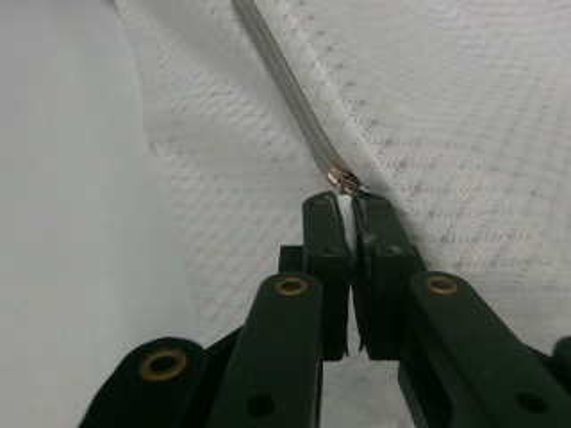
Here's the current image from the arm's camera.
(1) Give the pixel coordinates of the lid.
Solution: no lid in view
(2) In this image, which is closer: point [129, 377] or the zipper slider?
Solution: point [129, 377]
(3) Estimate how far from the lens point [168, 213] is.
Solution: 16.6 centimetres
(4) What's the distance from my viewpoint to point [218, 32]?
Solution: 15.5 centimetres
